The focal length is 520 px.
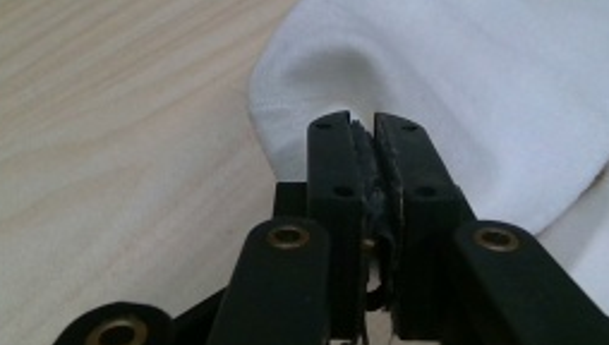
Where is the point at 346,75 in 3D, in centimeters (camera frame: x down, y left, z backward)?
(-1.9, -0.8, -9.9)

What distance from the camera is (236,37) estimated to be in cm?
17.8

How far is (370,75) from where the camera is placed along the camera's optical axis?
0.100 metres

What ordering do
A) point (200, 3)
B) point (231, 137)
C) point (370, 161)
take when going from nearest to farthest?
1. point (370, 161)
2. point (231, 137)
3. point (200, 3)

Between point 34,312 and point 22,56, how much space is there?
0.276ft

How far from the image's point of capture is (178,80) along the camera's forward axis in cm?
16.9

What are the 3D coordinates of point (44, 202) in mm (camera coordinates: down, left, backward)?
(8, 73, -149)

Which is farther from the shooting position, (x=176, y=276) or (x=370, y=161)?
(x=176, y=276)

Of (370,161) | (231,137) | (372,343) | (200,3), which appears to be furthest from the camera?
(200,3)

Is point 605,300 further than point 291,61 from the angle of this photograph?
Yes

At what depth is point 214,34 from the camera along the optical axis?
0.178 meters

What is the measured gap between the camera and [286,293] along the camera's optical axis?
61 millimetres

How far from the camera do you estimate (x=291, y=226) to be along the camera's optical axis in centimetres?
7.2

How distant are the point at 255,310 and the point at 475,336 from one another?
0.029 meters

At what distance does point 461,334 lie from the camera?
0.234 ft

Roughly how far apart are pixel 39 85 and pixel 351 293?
5.32 inches

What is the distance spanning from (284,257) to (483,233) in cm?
2.6

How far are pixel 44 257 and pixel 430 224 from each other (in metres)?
0.112

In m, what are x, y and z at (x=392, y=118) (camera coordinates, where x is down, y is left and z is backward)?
(-0.010, -0.016, -0.092)

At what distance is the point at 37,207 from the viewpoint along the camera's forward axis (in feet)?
0.488

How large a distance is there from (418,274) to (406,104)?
40 millimetres

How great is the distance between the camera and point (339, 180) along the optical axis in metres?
0.076
